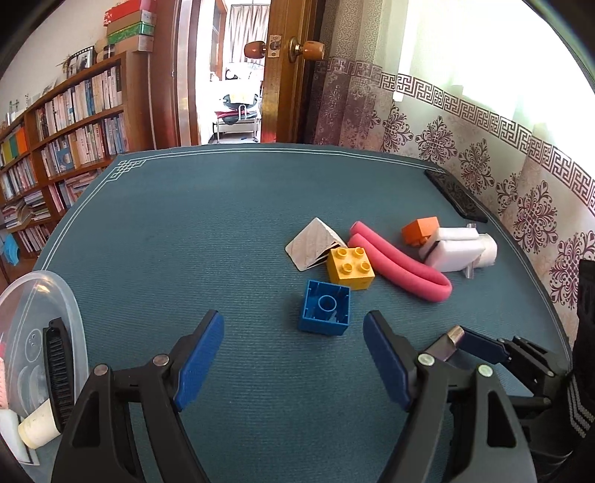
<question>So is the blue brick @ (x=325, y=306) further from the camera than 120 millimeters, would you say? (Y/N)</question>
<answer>Y</answer>
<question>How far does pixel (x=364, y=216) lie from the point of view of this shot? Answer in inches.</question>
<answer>10.4 inches</answer>
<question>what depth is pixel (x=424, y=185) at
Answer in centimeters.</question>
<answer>36.5 centimeters</answer>
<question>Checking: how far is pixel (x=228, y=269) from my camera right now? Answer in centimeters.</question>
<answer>19.1 centimeters</answer>
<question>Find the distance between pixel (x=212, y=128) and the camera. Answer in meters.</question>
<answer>2.650 meters</answer>
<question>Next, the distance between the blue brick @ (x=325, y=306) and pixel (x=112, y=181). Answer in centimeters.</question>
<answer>39.8 centimeters</answer>
